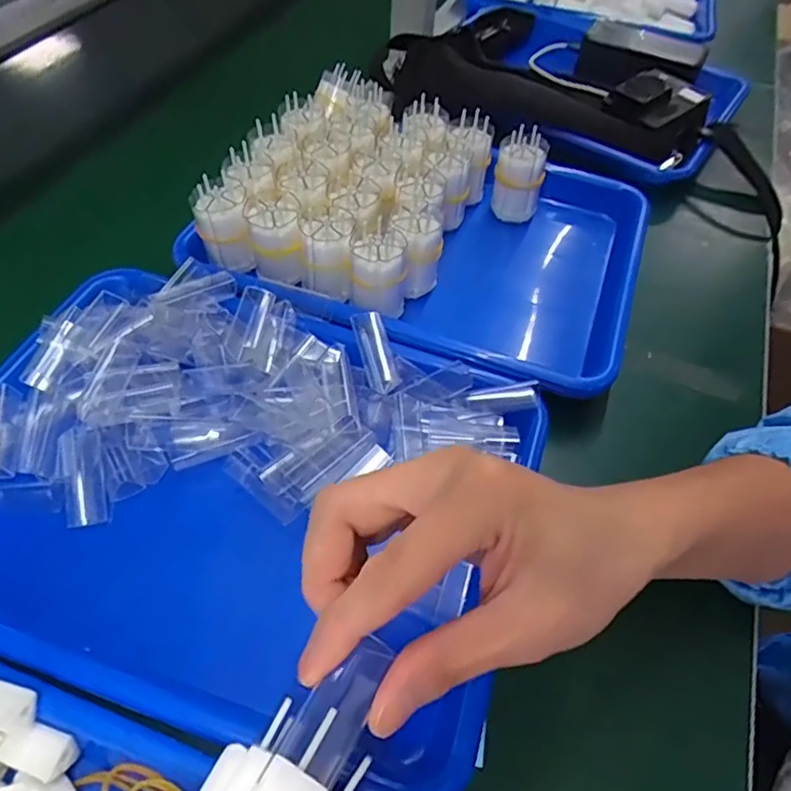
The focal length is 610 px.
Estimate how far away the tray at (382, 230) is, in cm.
48.1
